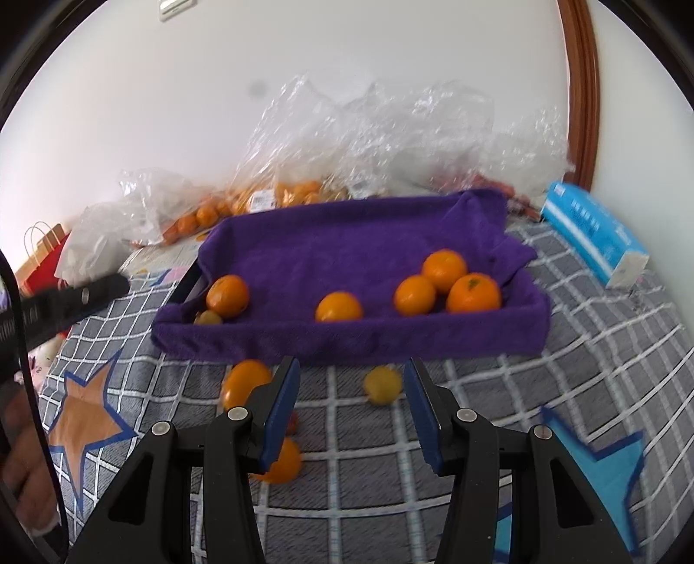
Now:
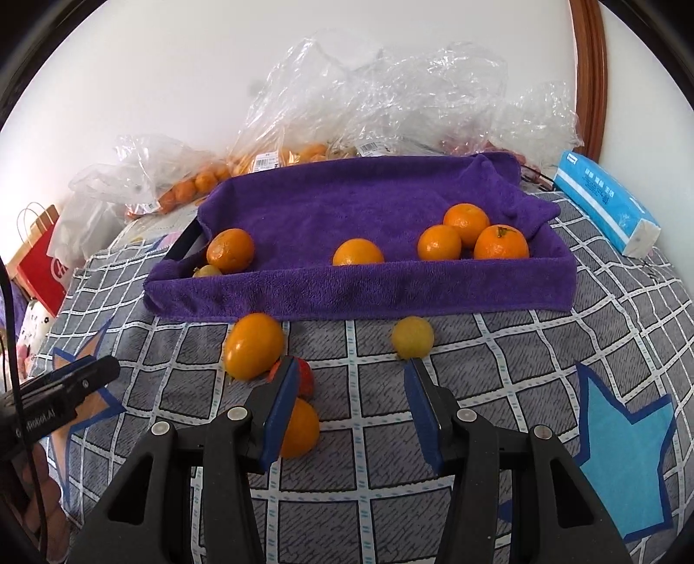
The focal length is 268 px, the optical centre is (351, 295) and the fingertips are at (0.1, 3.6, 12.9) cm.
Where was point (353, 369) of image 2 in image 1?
[331, 410]
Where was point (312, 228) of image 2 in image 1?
[301, 274]
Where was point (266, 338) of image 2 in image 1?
[259, 379]
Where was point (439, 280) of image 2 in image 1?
[409, 333]
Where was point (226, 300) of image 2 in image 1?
[224, 345]
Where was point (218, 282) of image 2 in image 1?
[217, 330]
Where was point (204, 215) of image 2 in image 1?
[204, 257]
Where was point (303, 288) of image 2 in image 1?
[291, 338]
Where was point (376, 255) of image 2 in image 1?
[354, 310]
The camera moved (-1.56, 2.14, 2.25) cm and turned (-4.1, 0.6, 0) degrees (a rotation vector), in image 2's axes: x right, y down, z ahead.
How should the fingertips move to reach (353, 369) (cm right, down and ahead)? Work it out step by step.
Same point in image 1: (331, 410)
Lens distortion: small
With the camera's turn undone = (331, 410) rotated by (4.1, -0.6, 0) degrees = (329, 388)
Parallax in x = 329 - 353 = -24 px
Pixels from centre = 329 - 351 = -22 px
Depth = (focal length * move right - pixels from centre * move ahead) / parallax = (268 * (-1.56) - (-22) * 2.25) / (-24) = (-418.08 - (-49.5)) / (-24) = -368.58 / (-24) = 15.4 cm
Right of the camera = (x - centre x) * depth / focal length = (353 - 351) * 15.4 / 268 = 0.1 cm
Down from the camera = (y - centre y) * depth / focal length = (369 - 295) * 15.4 / 268 = 4.3 cm
From the fingertips = (right, down, depth) - fingertips = (0.1, 4.3, 15.4) - (0.1, 3.6, 12.9) = (0.0, 0.7, 2.5) cm
Between the fingers? no
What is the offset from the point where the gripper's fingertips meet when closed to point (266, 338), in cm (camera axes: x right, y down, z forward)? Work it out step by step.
Same point in image 1: (259, 379)
Lens distortion: too large to triangulate
Depth ≈ 13.7 cm
Right of the camera ≈ -4.5 cm
Down from the camera ≈ 2.3 cm
From the fingertips = (right, down, depth) - fingertips = (-4.5, 2.3, 13.7) - (0.1, 3.6, 12.9) = (-4.6, -1.3, 0.8) cm
Between the fingers? maybe
